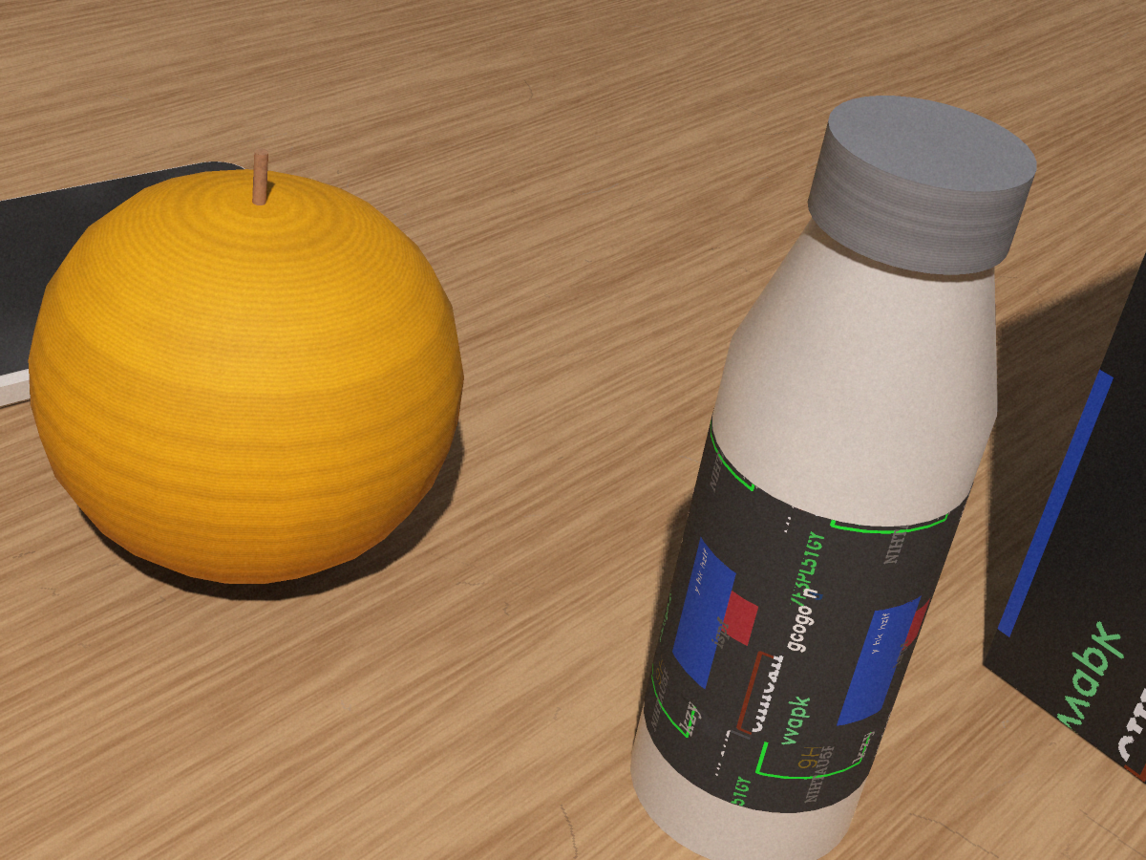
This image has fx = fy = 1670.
<question>Could you estimate how far the bottle at [832, 484] is from the camera?
a: 411 millimeters
b: 686 millimeters
c: 246 millimeters
d: 148 millimeters</question>
<answer>c</answer>
<question>Which one is more distant from the lens: point [134, 208] or point [940, 381]?
a: point [940, 381]
b: point [134, 208]</question>
<answer>b</answer>
<question>Report the point-to-point distance between the bottle at [832, 484] and point [729, 616].
a: 33 millimeters
b: 159 millimeters
c: 73 millimeters</question>
<answer>a</answer>
